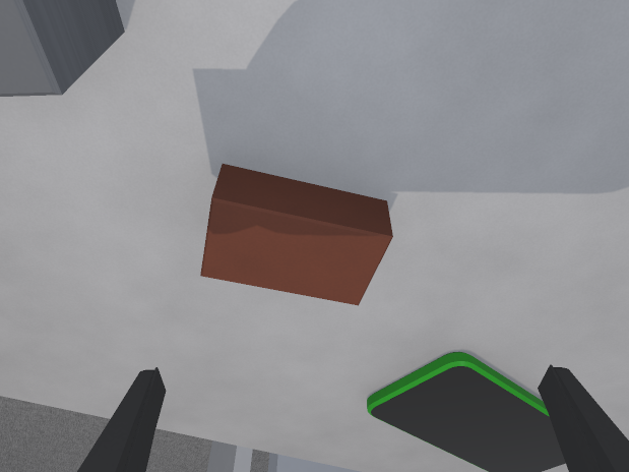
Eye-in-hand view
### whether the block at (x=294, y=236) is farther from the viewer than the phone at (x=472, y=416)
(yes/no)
no

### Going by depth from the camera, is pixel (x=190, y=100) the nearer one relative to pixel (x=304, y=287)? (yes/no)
yes

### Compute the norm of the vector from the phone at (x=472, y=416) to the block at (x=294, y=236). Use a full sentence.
Measured point to point, the phone at (x=472, y=416) and the block at (x=294, y=236) are 17.4 centimeters apart.

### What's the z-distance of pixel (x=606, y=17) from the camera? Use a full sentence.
Relative to the camera, pixel (x=606, y=17) sits at a depth of 12.8 centimeters.

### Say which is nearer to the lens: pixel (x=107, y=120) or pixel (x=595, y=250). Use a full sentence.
Between pixel (x=107, y=120) and pixel (x=595, y=250), the lens is nearest to pixel (x=107, y=120).

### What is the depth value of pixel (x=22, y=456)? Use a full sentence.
Measured from the camera, pixel (x=22, y=456) is 220.9 centimeters away.

